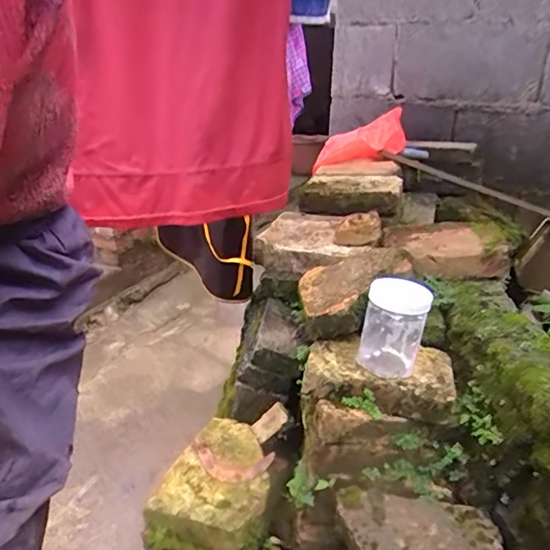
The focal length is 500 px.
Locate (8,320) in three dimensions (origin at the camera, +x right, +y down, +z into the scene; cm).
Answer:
(-17.5, 3.0, 33.1)

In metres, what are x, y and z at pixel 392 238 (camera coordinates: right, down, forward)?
(0.238, -0.073, 1.021)

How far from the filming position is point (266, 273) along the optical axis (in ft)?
3.263

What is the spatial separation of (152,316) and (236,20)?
62.59 inches

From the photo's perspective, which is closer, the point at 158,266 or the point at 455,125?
the point at 455,125

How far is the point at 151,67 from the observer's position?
655 millimetres

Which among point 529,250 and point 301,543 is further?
point 529,250

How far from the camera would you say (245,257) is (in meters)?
1.021

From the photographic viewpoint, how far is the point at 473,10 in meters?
1.549

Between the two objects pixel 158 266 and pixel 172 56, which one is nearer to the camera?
pixel 172 56

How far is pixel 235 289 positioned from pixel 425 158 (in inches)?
31.24

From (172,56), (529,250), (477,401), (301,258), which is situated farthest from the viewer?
(529,250)

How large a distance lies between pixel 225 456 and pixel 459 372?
402 mm

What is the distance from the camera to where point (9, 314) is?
330 mm

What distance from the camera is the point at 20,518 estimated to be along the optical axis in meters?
0.317

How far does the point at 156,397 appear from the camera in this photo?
1.600 m

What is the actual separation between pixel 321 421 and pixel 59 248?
491 mm

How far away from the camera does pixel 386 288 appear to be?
2.435 feet

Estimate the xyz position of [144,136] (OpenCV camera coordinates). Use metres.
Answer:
(-0.178, -0.188, 0.684)

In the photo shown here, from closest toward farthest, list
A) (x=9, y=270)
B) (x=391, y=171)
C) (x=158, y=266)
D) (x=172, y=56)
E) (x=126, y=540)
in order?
1. (x=9, y=270)
2. (x=172, y=56)
3. (x=126, y=540)
4. (x=391, y=171)
5. (x=158, y=266)

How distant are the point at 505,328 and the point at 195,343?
1.286m

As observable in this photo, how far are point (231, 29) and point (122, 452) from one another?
114.4cm

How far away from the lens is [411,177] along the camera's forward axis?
1.438 meters
